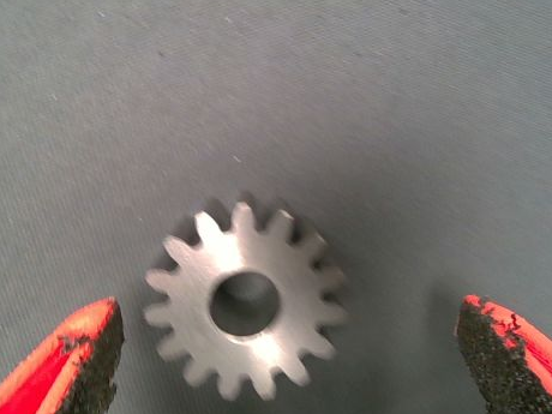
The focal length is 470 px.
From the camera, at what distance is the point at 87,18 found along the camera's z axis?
0.355 ft

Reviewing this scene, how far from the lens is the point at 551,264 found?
0.411 ft

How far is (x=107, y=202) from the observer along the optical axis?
0.115 meters

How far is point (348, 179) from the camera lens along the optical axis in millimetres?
118

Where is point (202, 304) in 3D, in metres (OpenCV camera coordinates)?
(-0.015, 0.020, 0.095)

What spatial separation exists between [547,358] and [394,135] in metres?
0.061

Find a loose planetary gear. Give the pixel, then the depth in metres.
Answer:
(244,298), 0.117 metres

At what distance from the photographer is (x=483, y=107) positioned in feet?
0.389

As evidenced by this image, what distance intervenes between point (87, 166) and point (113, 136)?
0.033 ft

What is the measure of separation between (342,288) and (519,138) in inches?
2.32

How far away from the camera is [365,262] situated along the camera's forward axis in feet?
0.399

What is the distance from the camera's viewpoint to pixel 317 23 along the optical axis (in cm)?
11.3

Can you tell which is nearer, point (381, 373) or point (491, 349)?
point (491, 349)

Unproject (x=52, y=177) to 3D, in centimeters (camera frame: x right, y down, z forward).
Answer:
(-5.6, -0.8, 11.3)

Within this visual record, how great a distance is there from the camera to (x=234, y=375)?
0.097 metres

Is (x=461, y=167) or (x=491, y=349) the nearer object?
(x=491, y=349)

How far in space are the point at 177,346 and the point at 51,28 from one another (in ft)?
0.264
